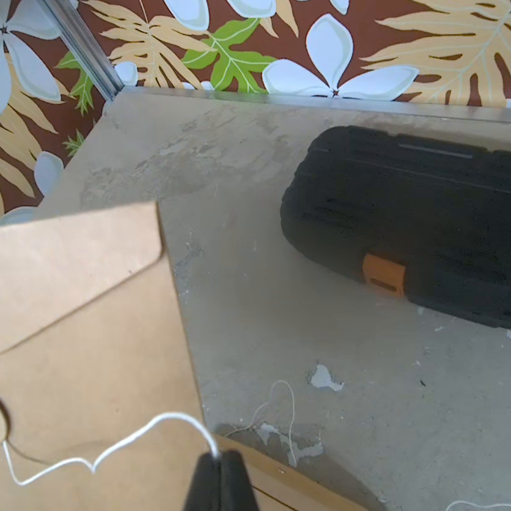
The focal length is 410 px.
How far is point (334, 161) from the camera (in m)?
0.442
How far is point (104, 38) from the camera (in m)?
0.778
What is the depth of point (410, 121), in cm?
51.5
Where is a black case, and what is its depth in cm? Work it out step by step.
Location: (477, 215)
Endpoints: (410, 300), (454, 143)
Span in the image = √((454 - 410)² + (300 - 143)²) = 163 px
Actual span ≈ 14.7 cm
Distance = focal length × actual span / span in the image = 410 × 14.7 / 163 = 37.0 cm
